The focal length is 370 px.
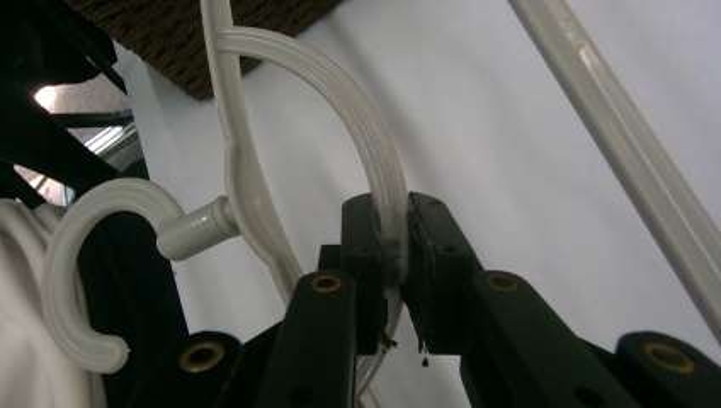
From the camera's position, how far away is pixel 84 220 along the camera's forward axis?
112 mm

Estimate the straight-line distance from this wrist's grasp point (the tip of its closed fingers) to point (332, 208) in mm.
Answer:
152

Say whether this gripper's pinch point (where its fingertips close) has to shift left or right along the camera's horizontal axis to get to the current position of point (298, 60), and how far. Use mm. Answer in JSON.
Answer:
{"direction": "left", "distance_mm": 24}

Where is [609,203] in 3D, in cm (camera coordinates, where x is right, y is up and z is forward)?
(14.1, 0.0, 20.8)

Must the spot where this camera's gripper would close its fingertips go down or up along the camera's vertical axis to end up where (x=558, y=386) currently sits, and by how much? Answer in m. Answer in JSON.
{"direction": "down", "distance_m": 0.017}

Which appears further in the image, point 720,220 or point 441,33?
point 441,33

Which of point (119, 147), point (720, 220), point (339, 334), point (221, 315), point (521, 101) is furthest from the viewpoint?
point (119, 147)

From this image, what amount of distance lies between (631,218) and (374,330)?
7.65 inches

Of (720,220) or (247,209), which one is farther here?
(720,220)

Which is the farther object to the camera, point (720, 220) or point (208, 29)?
point (720, 220)

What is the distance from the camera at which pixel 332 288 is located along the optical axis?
0.071 metres

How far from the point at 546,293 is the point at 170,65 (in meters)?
0.305

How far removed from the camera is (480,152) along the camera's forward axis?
239 millimetres

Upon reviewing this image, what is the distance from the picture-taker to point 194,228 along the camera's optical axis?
9.5 cm

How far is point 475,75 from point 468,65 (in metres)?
0.010

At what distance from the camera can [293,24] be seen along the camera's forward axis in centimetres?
30.4

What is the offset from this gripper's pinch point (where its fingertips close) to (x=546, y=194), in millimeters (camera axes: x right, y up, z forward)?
(102, 12, 107)

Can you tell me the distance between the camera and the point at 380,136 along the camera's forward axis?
90 mm

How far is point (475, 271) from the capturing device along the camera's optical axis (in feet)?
0.251

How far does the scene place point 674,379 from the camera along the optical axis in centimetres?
5.1

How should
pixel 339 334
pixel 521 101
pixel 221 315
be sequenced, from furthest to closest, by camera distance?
pixel 221 315
pixel 521 101
pixel 339 334

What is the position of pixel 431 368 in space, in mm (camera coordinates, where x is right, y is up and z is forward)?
(41, -95, 212)

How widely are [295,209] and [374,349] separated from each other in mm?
202

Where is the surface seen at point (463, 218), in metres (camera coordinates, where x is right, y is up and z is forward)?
(0.065, -0.009, 0.231)

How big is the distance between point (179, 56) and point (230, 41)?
0.735ft

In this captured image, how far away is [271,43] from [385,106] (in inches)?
7.30

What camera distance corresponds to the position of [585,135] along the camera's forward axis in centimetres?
22.2
